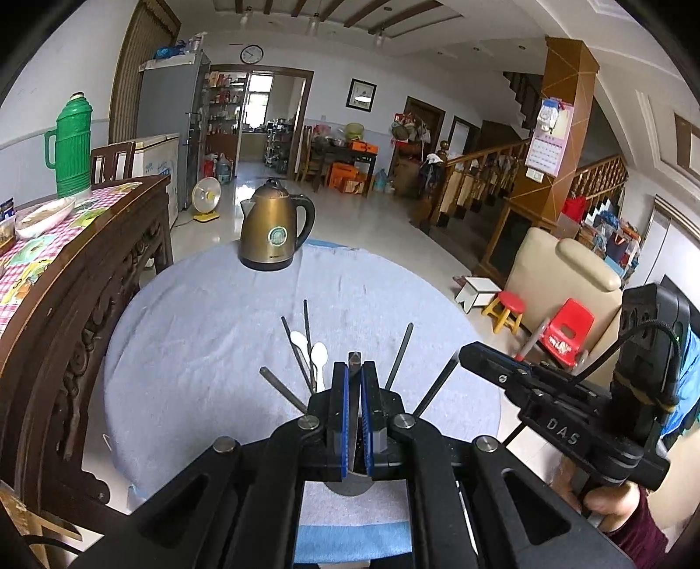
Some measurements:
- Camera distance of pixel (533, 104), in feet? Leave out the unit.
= 10.4
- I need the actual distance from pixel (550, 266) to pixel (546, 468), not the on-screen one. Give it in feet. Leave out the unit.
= 4.3
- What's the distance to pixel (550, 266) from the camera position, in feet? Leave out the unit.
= 4.9
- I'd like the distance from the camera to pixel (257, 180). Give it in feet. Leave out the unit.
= 12.7
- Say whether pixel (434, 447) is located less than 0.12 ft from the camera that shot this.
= No.
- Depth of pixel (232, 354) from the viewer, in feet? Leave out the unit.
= 1.5
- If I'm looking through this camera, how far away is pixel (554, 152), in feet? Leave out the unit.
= 4.7
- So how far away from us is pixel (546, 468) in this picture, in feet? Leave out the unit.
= 2.9
